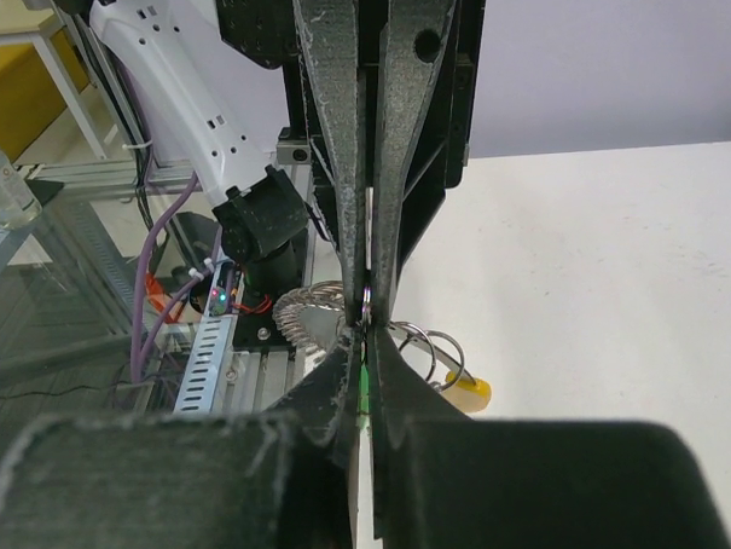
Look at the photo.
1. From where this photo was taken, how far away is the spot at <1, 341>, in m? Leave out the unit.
0.794
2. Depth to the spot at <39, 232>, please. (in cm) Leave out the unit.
74.6
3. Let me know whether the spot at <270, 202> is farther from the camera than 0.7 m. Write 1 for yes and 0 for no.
0
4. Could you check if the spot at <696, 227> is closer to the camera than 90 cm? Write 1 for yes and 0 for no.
1
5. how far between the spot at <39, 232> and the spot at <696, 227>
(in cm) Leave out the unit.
95.3
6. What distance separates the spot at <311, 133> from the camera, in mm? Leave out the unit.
179
